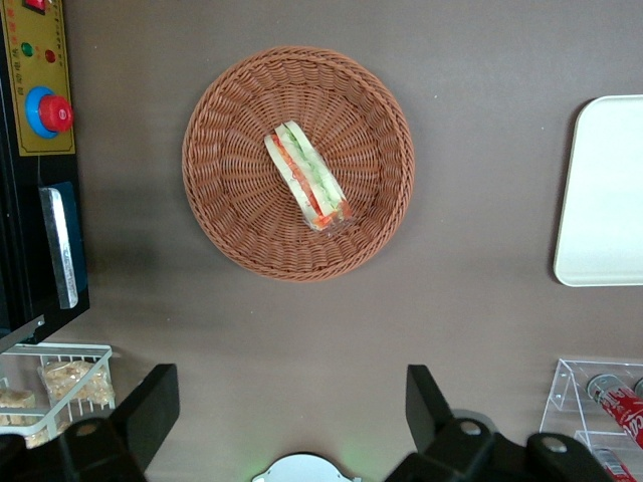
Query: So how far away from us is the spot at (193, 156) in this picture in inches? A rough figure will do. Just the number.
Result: 19
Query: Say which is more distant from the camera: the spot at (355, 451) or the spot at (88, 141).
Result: spot at (355, 451)
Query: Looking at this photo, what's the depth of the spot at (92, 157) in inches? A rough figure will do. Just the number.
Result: 21
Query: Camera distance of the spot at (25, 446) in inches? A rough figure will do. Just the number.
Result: 4
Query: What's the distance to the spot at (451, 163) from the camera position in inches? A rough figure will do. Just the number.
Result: 21
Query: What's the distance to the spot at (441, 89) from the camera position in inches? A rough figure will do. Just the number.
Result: 20
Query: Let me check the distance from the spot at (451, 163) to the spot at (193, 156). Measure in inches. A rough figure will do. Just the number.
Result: 14
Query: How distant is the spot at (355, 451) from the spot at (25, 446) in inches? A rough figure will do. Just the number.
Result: 27
